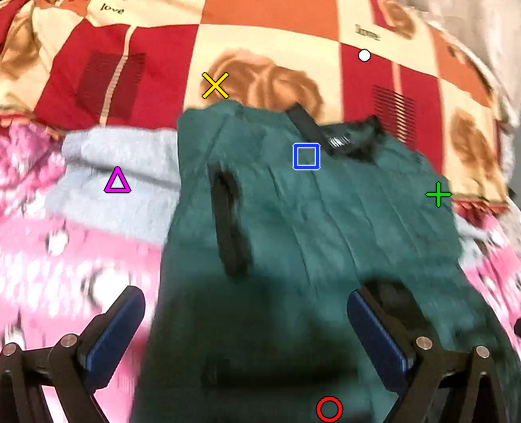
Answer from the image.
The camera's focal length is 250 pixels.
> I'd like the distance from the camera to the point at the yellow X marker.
Approximately 36.7 cm.
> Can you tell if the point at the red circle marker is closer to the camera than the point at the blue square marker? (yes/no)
Yes.
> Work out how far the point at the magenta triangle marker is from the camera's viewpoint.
Approximately 28.6 cm.
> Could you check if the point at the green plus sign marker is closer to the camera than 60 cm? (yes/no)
Yes.
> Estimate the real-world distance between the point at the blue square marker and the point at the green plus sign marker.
Approximately 26.1 cm.
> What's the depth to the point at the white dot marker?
Approximately 38.5 cm.
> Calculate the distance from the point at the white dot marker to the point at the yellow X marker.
Approximately 29.8 cm.
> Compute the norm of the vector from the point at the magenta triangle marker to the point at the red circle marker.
Approximately 33.9 cm.
